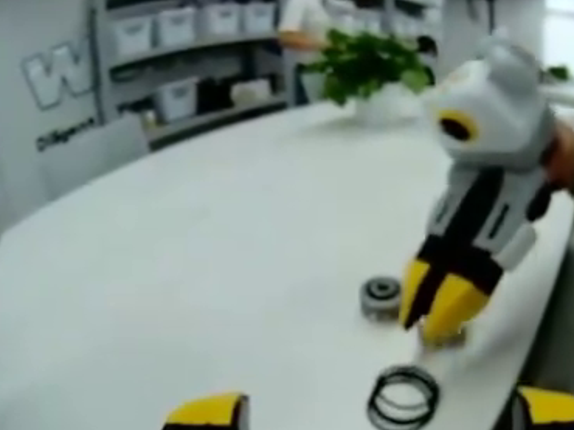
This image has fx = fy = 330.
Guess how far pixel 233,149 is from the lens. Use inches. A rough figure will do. 36in
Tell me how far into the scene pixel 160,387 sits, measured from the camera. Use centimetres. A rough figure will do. 24cm
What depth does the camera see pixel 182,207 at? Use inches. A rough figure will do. 23in
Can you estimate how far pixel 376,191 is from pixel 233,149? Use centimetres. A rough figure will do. 52cm
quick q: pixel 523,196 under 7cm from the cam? no
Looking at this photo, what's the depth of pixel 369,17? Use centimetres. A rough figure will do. 298cm
